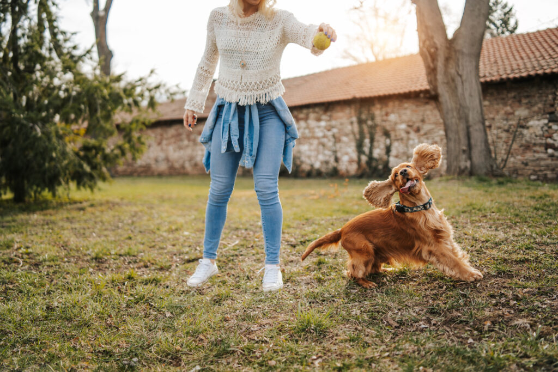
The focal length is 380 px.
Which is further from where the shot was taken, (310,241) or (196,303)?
(310,241)

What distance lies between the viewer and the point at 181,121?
20812mm

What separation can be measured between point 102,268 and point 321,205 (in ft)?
12.6

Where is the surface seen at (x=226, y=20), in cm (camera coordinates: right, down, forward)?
(-39, -123, 281)

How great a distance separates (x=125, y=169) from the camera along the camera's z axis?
76.2 ft

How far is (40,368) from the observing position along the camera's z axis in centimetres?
202

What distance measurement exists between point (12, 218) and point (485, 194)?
7.67m

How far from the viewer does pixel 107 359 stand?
2.11 metres

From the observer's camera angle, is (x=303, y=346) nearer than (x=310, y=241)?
Yes

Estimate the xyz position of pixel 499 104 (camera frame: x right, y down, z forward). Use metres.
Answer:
(6.99, -2.57, 11.95)

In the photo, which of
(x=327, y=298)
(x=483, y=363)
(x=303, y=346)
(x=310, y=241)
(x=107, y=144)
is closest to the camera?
(x=483, y=363)

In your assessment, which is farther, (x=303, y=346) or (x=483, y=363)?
(x=303, y=346)

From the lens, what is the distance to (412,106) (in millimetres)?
13547

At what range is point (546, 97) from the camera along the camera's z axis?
1124cm

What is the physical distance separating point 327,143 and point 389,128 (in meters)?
2.65

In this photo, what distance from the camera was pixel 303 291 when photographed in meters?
2.76

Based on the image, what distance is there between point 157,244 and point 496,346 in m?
3.81

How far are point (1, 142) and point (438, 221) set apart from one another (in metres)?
7.69

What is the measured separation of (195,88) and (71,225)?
3929 millimetres

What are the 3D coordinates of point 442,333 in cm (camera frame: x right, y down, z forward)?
(86, 77, 198)

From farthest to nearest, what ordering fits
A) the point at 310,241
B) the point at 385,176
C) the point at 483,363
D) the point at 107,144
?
the point at 385,176 > the point at 107,144 > the point at 310,241 > the point at 483,363

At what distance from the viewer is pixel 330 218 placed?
529 cm

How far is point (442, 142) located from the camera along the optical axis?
13047 millimetres
